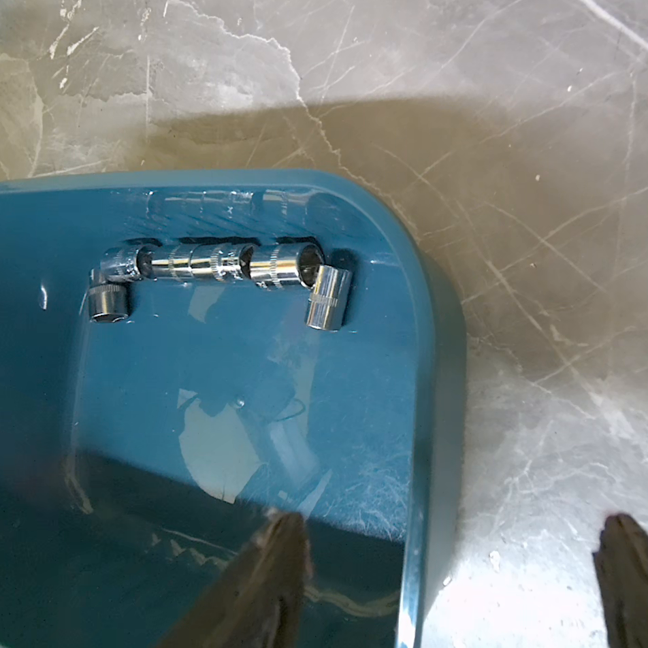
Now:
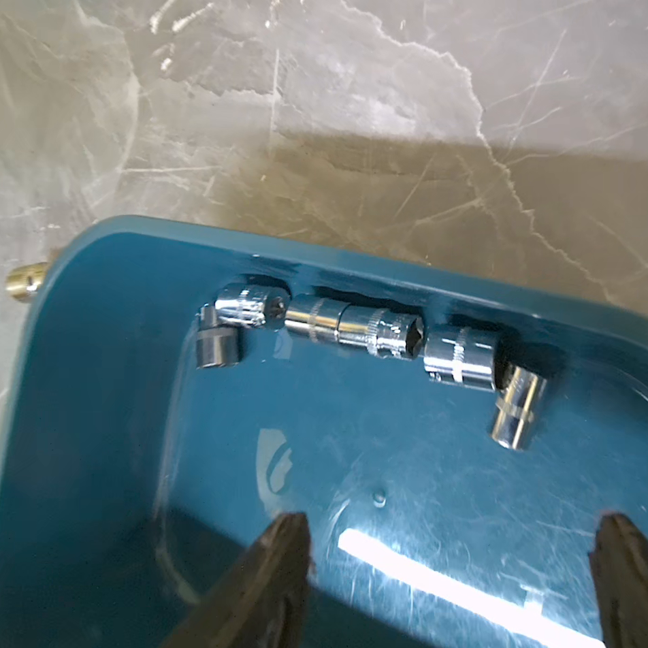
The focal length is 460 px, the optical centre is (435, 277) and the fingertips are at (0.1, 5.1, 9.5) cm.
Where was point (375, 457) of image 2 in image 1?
[235, 368]
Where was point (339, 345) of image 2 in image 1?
[195, 280]
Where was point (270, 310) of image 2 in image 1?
[141, 260]
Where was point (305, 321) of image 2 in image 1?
[167, 264]
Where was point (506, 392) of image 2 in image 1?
[314, 287]
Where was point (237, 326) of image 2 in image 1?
[123, 283]
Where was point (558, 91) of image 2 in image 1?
[351, 54]
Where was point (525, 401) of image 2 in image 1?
[329, 290]
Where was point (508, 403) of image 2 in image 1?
[316, 295]
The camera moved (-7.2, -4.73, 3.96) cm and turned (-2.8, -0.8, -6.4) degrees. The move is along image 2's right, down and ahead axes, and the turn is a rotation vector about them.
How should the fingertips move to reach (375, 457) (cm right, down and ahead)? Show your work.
Match in image 1: (235, 368)
Lens distortion: small
Without the rotation = (235, 368) rotated by (2.8, 0.8, 6.4) degrees = (236, 322)
Disparity in x = 236 - 375 = -139 px
Pixels from centre = 236 - 435 = -199 px
Depth = (focal length * move right - pixels from centre * move ahead) / disparity = (460 * (-7.2) - (-199) * 3.96) / (-139) = (-3312 - (-788.04)) / (-139) = -2523.96 / (-139) = 18.2 cm
Right of the camera: about -2.4 cm
Down from the camera: about 6.6 cm
Offset = (right, down, depth) - fingertips = (-2.4, 6.6, 18.2) - (0.1, 5.1, 9.5) = (-2.5, 1.5, 8.7) cm
Between the fingers? no
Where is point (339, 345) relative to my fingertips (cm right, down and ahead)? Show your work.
Match in image 1: (195, 280)
Lens distortion: small
Without the rotation = (195, 280) rotated by (2.8, 0.8, 6.4) degrees = (205, 231)
Disparity in x = 205 - 339 = -134 px
Pixels from centre = 205 - 435 = -230 px
Depth = (focal length * move right - pixels from centre * move ahead) / disparity = (460 * (-7.2) - (-230) * 3.96) / (-134) = (-3312 - (-910.8)) / (-134) = -2401.2 / (-134) = 17.9 cm
Right of the camera: about -3.7 cm
Down from the camera: about 2.5 cm
Offset = (right, down, depth) - fingertips = (-3.7, 2.5, 17.9) - (0.1, 5.1, 9.5) = (-3.8, -2.6, 8.4) cm
Between the fingers? no
